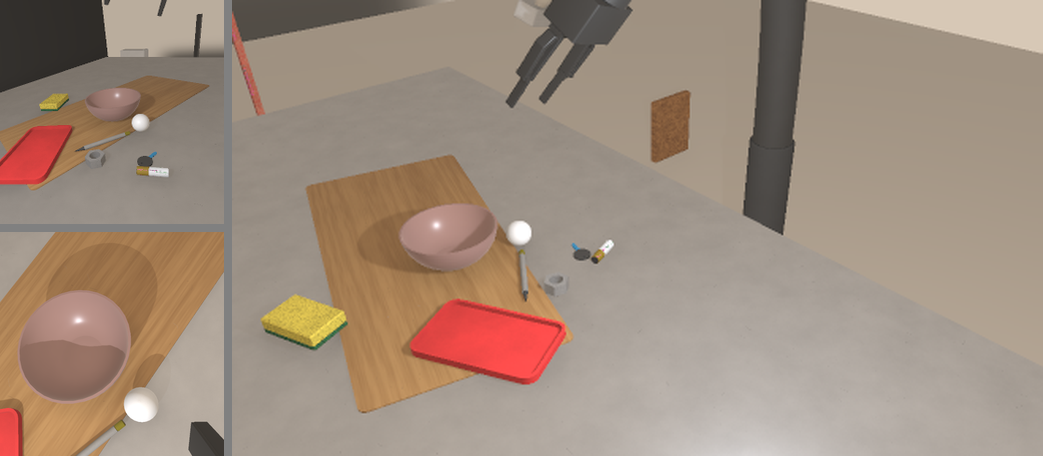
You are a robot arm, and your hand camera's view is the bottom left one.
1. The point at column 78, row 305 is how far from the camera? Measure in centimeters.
36.7
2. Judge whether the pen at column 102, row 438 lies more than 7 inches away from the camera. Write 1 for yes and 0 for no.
1
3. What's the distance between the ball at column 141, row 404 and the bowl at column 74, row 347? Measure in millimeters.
131
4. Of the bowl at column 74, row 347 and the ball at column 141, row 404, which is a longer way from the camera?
bowl
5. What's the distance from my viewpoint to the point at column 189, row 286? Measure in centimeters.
37.8
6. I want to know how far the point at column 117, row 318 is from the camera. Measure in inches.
13.5
